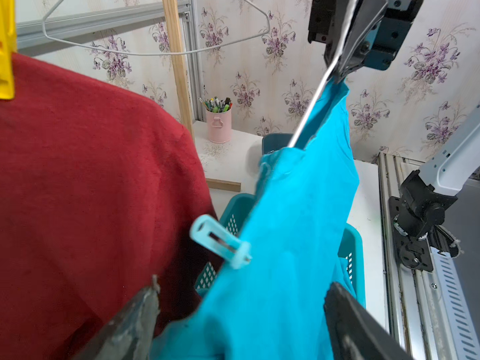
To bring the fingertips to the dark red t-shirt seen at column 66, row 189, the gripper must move 0.113 m left, 0.010 m up and 0.061 m forward.
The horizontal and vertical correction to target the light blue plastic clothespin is 0.017 m left and 0.020 m up.
